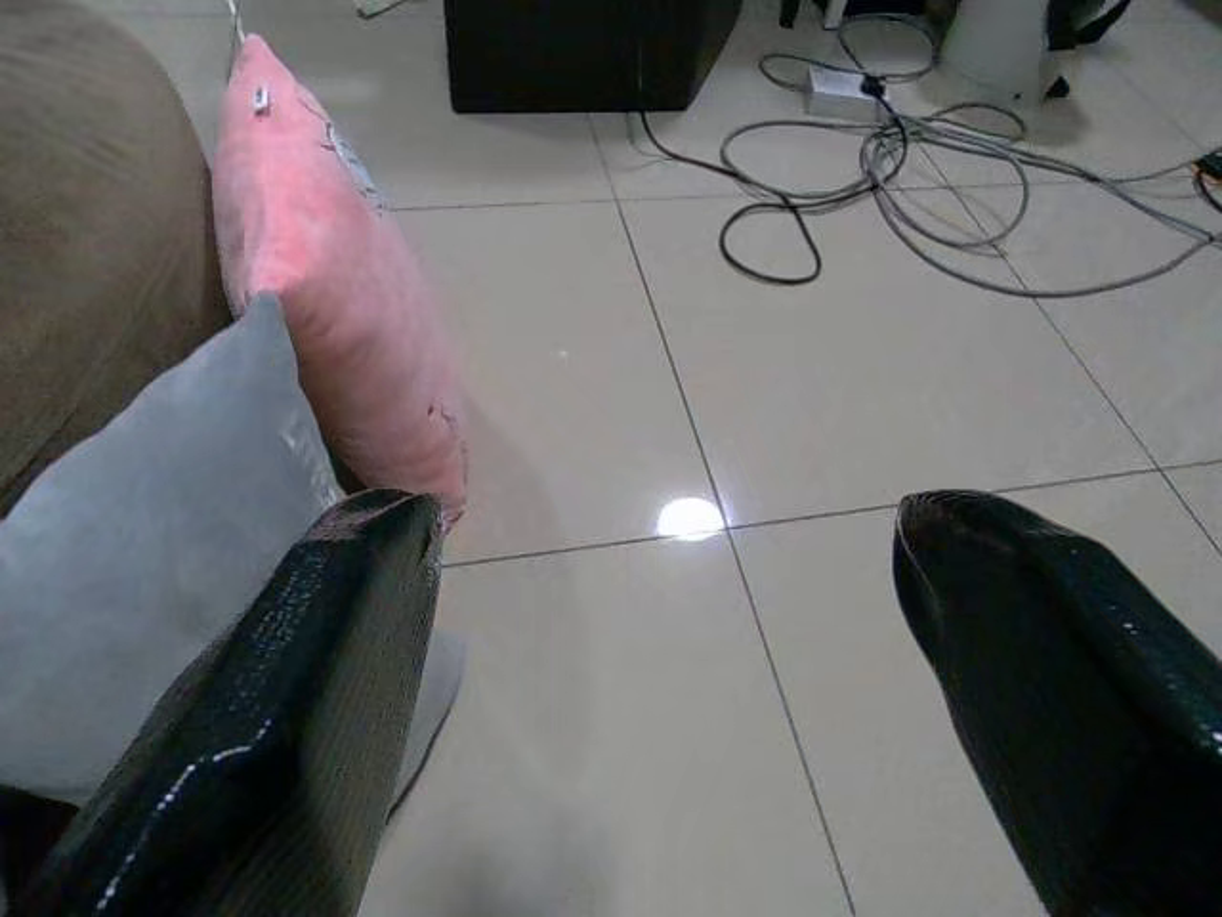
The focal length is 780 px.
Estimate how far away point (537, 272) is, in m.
0.966
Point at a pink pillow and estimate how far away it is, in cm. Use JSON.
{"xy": [333, 287], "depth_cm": 48.9}
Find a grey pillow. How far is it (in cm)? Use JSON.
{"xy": [153, 556], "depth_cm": 34.8}
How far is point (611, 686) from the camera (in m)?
0.689
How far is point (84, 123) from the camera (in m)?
0.481
